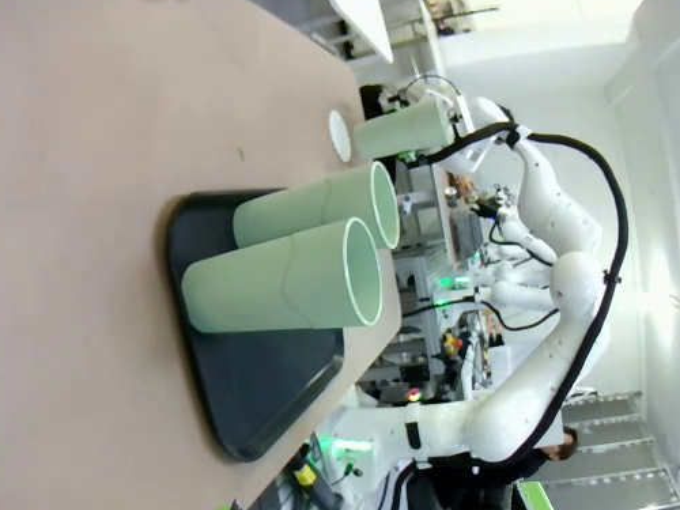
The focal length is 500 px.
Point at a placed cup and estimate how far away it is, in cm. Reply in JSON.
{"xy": [361, 192], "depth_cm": 43.6}
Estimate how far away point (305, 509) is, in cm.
86.0
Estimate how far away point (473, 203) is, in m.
2.421
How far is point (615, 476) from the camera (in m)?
3.948
